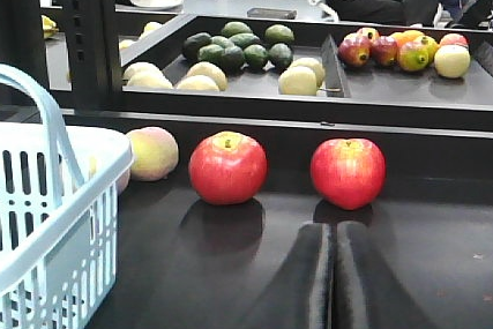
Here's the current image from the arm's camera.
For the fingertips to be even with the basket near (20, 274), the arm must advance 0.20 metres.
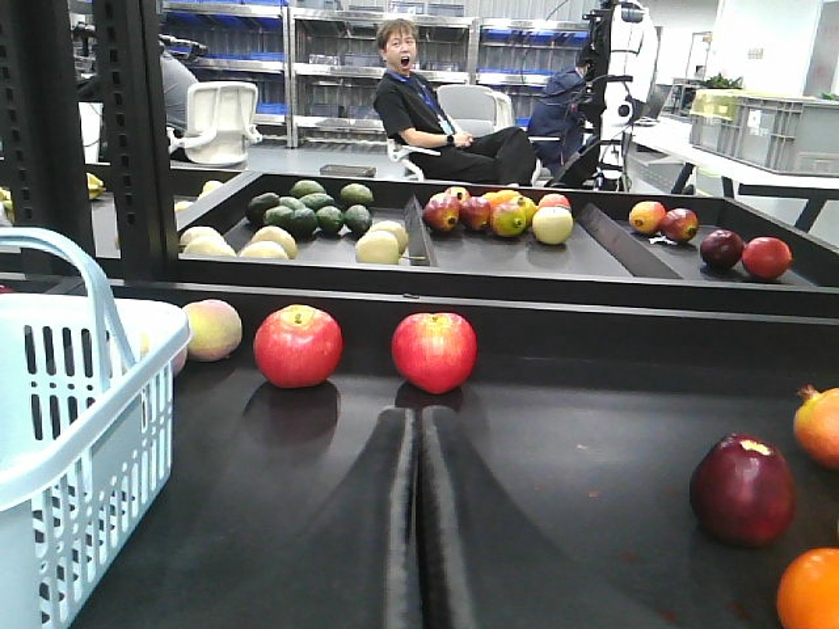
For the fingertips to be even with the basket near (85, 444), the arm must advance 0.22 metres.
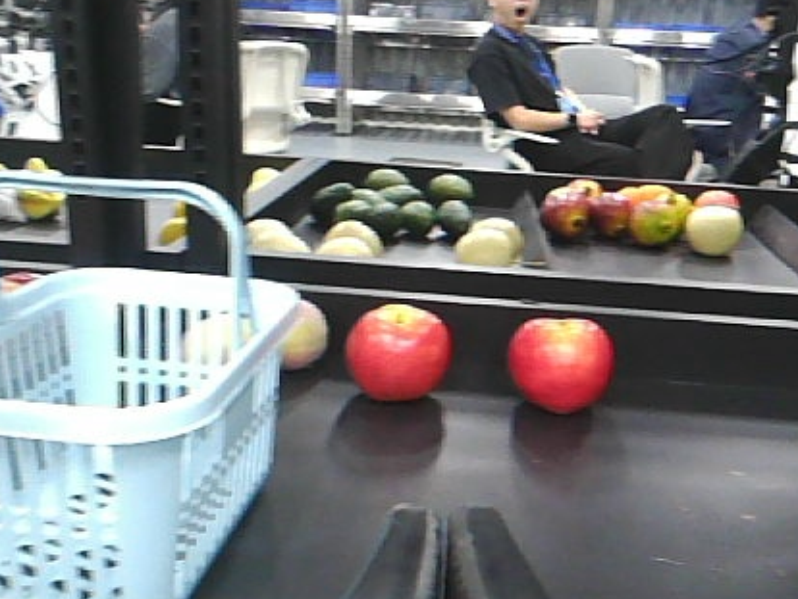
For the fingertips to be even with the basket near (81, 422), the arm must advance 0.34 metres.
